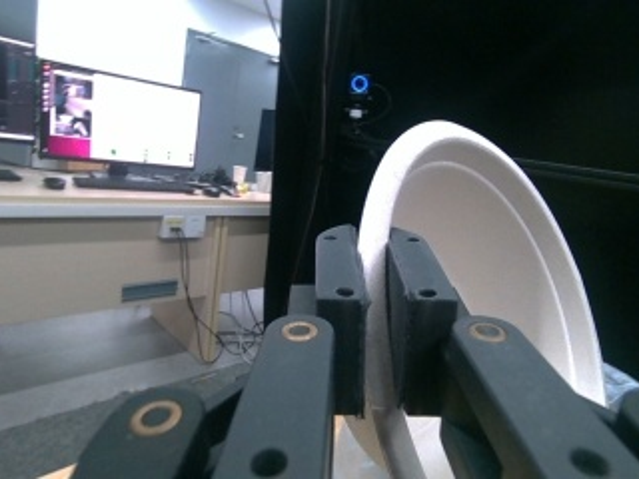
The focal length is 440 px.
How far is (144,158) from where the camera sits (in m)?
1.86

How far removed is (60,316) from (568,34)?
173.6 centimetres

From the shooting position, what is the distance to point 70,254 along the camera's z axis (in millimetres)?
1425

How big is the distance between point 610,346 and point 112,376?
169.4 cm

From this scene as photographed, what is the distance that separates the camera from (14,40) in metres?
1.51

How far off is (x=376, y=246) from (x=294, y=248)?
157.0 cm

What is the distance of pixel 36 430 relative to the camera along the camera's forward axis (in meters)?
1.37

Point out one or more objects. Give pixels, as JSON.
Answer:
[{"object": "plate", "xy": [488, 240]}]

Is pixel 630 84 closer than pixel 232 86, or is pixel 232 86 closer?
pixel 630 84

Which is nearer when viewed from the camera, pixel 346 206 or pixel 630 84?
pixel 630 84

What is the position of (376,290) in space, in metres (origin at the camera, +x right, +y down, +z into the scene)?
(0.013, 0.011, 0.097)

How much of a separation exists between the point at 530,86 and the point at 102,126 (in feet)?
5.01

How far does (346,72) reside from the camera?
1560 millimetres

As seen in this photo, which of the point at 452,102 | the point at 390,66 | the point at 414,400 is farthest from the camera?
the point at 390,66

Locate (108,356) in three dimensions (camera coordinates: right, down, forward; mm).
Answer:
(-894, 497, 1844)

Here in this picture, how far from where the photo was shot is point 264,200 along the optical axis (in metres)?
1.91

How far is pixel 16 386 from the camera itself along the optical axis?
156.4cm

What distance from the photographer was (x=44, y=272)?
54.64 inches
